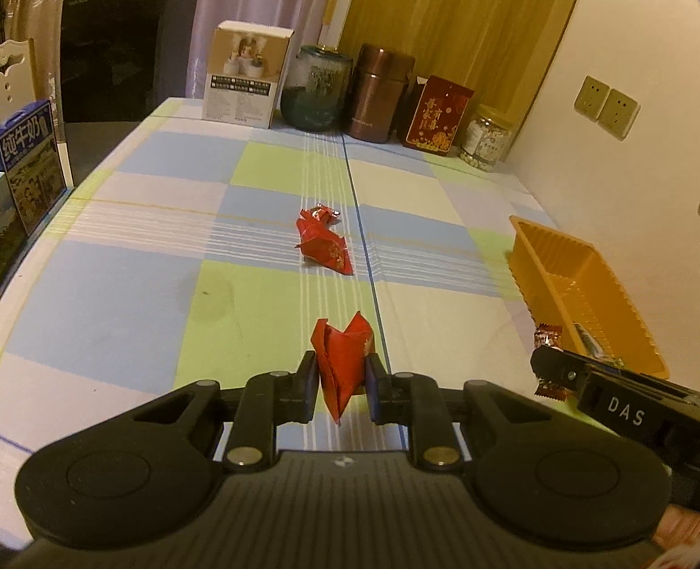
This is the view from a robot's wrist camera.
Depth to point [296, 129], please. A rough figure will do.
59 centimeters
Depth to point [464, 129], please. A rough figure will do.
72 centimeters
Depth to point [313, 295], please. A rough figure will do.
32 centimeters
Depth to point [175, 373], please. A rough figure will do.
23 centimeters
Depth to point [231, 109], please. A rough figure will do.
52 centimeters
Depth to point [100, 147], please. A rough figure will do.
68 centimeters
